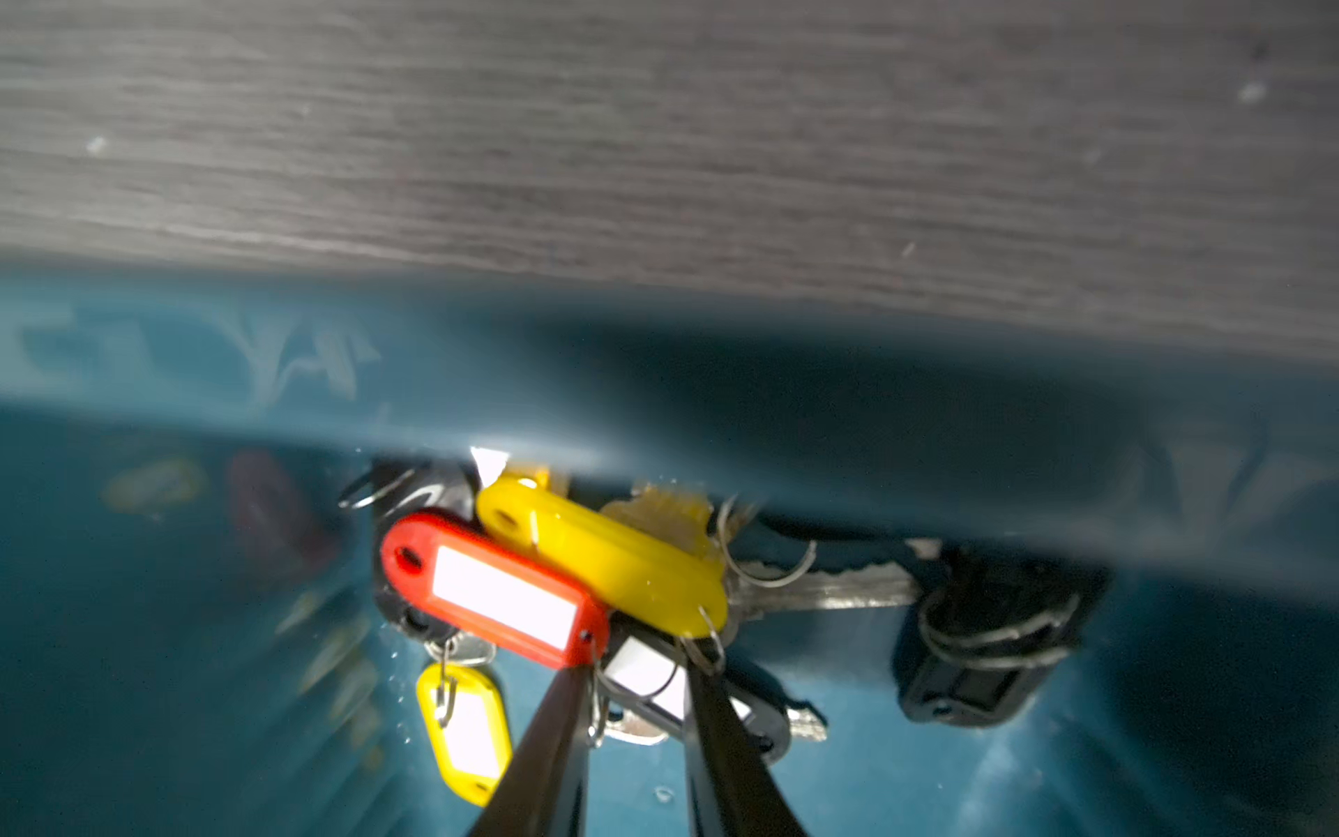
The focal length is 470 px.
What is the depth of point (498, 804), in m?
0.067
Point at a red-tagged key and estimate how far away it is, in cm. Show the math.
Position in the image: (457, 577)
Edges: (382, 539), (605, 647)
Apparent size = √((605 - 382)² + (647 - 539)²) = 248 px
Actual size ≈ 4.5 cm
Depth = focal length · actual size / apparent size = 470 · 4.5 / 248 = 8.5 cm
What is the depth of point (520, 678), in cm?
10.8
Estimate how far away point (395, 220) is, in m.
0.084
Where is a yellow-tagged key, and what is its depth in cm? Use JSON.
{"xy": [471, 748], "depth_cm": 11.4}
